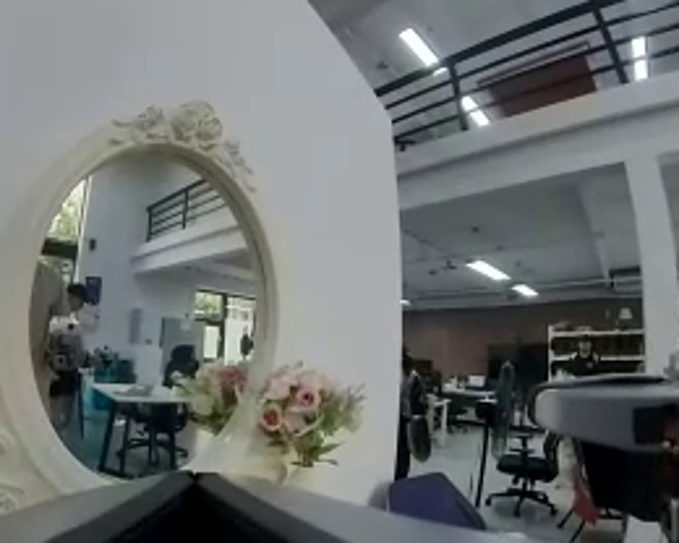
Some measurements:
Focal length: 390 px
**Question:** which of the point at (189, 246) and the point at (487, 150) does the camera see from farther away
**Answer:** point at (487, 150)

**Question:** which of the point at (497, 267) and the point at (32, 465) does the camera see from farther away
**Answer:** point at (497, 267)

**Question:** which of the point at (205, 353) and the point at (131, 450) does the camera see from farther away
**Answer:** point at (205, 353)

